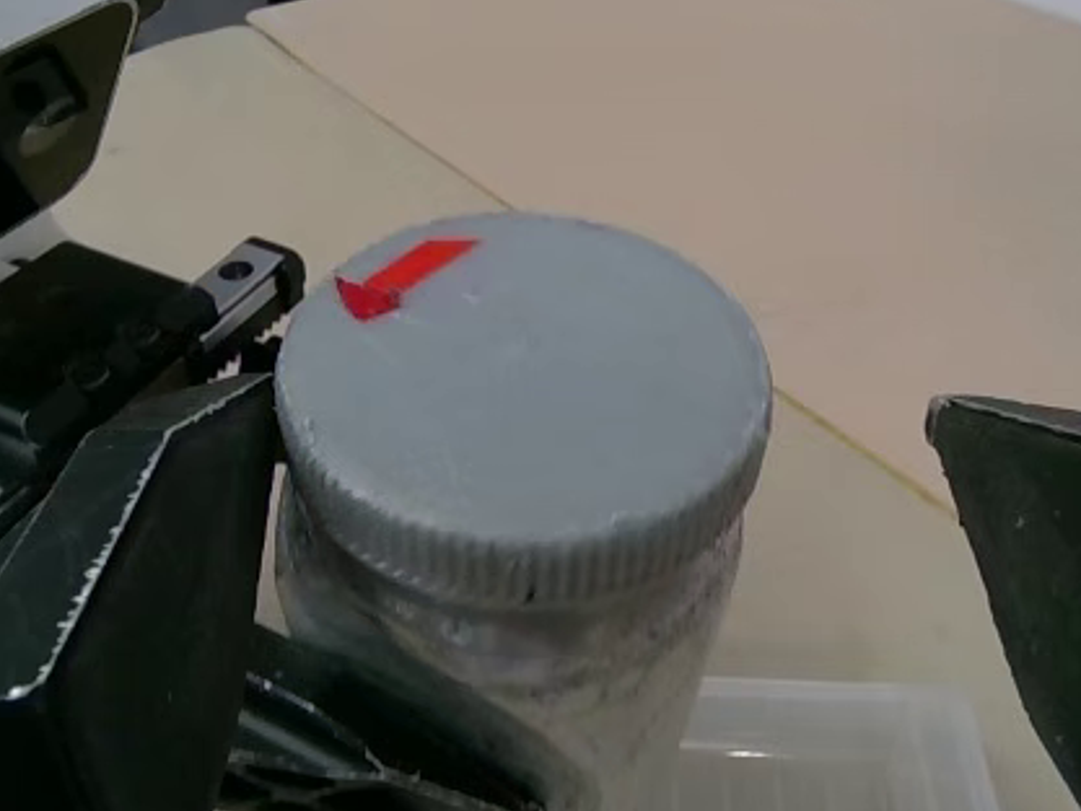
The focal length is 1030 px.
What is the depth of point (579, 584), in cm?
8.8
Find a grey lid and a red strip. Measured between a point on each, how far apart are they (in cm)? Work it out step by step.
Grey lid: at (540, 434), depth ≈ 9.5 cm
Red strip: at (366, 299), depth ≈ 9.8 cm
Difference across the image ≈ 2.1 cm
Depth difference = 9.8 - 9.5 = 0.3 cm
Total distance = √(difference across the image² + depth difference²) = √(2.1² + 0.3²) = 2.1 cm
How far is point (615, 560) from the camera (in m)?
0.09
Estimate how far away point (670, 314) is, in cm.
10.4
